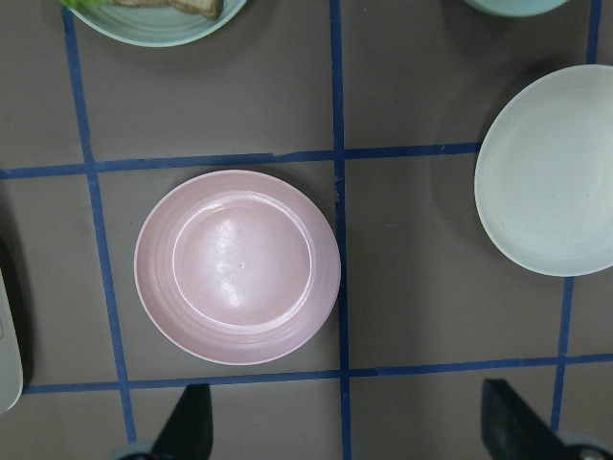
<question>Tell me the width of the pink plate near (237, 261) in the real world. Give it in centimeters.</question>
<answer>20.9</answer>
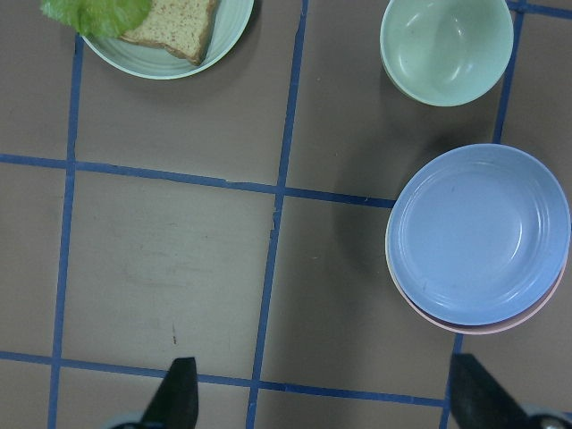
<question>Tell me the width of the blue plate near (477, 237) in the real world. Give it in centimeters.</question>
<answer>20.6</answer>
